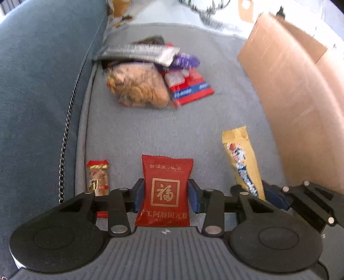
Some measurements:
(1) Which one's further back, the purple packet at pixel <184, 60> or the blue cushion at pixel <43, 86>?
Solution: The purple packet
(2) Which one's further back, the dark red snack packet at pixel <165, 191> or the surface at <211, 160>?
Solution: The surface at <211, 160>
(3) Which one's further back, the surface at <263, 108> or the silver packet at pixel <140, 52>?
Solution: The surface at <263, 108>
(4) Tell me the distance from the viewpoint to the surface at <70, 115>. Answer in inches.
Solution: 6.6 in
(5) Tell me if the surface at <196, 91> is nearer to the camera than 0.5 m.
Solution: Yes
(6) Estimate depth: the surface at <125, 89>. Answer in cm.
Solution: 18.9 cm
